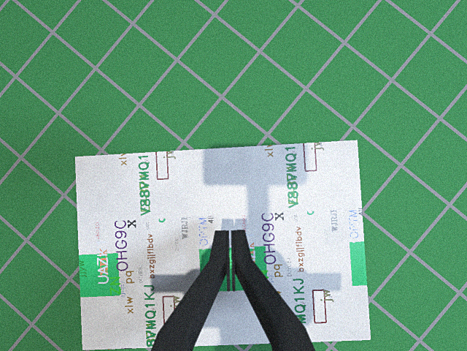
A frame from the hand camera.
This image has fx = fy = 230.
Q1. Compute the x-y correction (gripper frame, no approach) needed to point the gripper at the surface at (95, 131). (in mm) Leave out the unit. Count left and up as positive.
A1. 106, 38

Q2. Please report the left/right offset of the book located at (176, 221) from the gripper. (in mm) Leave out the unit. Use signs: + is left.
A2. 38

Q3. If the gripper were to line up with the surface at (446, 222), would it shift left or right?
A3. right

